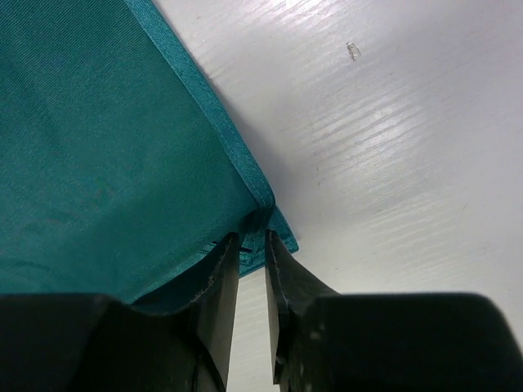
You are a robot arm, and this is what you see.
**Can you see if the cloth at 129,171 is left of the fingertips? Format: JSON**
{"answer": true}

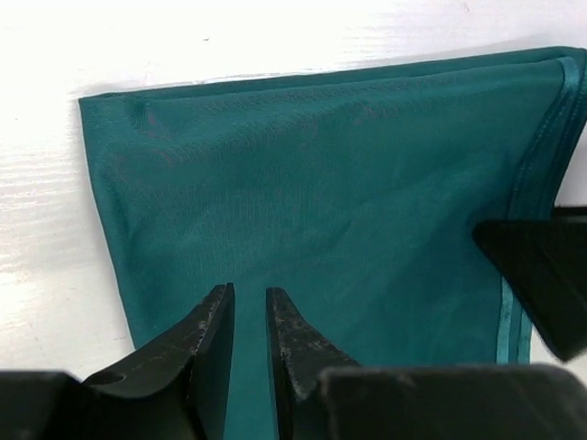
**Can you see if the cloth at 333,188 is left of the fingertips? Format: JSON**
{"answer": false}

